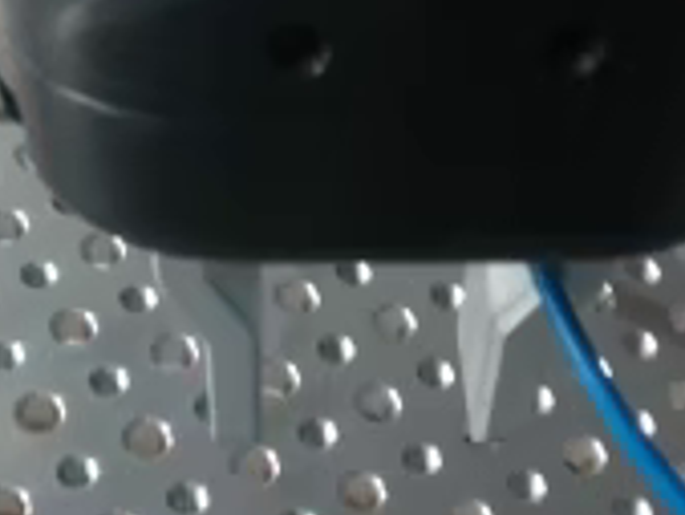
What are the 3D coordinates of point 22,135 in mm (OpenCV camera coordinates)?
(-68, -26, 260)

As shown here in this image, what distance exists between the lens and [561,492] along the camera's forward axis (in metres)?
0.229

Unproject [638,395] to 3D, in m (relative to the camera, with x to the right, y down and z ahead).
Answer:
(0.059, 0.027, 0.246)

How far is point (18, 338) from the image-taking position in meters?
0.228

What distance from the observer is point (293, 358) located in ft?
0.777

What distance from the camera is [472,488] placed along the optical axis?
0.226 m

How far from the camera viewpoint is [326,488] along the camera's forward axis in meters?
0.220

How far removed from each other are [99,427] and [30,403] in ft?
0.045

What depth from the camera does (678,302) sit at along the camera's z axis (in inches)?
10.36

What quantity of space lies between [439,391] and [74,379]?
0.070 m

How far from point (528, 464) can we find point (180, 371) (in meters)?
0.068

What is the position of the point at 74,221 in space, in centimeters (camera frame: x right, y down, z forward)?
(-5.4, -0.7, 24.8)

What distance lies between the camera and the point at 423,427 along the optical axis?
23.2 cm

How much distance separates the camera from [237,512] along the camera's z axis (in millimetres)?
214

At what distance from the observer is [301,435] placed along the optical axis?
0.747 ft
